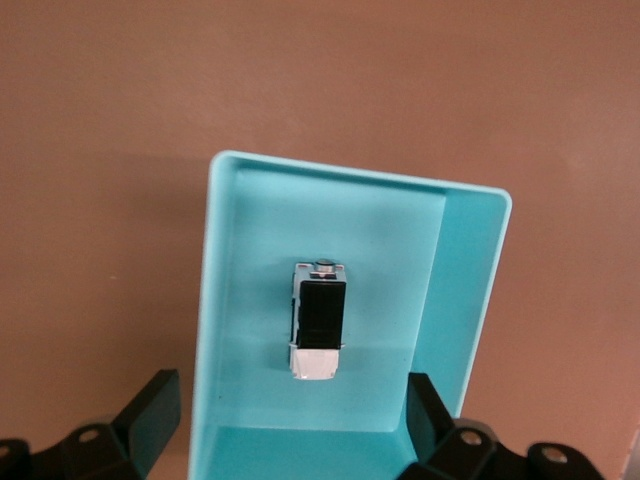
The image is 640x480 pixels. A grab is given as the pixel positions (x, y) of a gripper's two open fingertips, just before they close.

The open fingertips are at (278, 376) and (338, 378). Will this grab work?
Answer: No

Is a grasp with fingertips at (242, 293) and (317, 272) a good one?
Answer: No

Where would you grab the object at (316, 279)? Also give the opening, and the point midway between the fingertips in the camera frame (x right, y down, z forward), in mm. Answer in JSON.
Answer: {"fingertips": [[282, 318], [347, 320]], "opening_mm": 67, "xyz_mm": [-7, 80, 398]}

